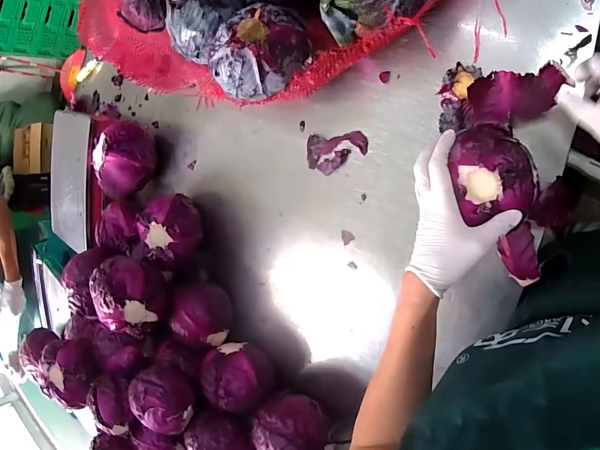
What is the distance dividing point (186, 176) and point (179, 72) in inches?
6.90

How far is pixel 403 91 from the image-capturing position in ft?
1.499

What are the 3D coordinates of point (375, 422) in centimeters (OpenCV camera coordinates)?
(6.2, 19.1, 34.3)

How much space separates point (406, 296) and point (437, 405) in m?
0.108

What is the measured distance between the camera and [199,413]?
529 mm

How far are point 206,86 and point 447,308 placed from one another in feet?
1.522

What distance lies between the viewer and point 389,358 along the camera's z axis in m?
0.353

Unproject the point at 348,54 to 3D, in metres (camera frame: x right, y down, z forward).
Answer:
(0.048, -0.196, 0.425)

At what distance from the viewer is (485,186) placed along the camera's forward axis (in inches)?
13.01

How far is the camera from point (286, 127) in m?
0.551

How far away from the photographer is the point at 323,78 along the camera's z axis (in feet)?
1.498

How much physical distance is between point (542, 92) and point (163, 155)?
2.021 ft

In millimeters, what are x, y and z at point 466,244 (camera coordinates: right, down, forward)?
(143, 18, 320)

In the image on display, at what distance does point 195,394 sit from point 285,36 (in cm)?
50.6

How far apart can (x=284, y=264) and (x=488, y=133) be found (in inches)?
13.61

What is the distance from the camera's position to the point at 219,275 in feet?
2.158

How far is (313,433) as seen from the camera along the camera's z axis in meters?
0.492

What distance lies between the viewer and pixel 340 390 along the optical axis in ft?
1.873
